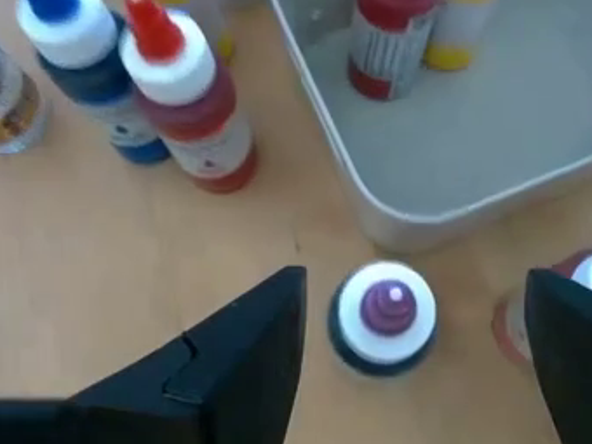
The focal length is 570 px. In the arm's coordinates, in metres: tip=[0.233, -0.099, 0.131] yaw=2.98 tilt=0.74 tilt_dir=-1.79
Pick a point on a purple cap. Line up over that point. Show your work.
Purple cap: pixel (385, 316)
Going straight down, the gripper lands at: (393, 326)
Error right in the picture ≈ -0.001 m
Error up in the picture ≈ 0.003 m
Picture right, in the arm's axes = (cos(yaw), sin(yaw)) = (cos(2.98), sin(2.98)) = (-0.987, 0.161)
Picture up, in the arm's axes = (-sin(yaw), cos(yaw)) = (-0.161, -0.987)
Move = error right * picture right + error up * picture up = -0.001 * (-0.987, 0.161) + 0.003 * (-0.161, -0.987) = (0.001, -0.003) m
Target = tip + move = (0.233, -0.099) + (0.001, -0.003) = (0.234, -0.102) m
Distance to move = sqrt(0.001^2 + (-0.003)^2) = 0.003 m
Lined up already (within 0.02 m)? 0.003 < 0.02, so yes
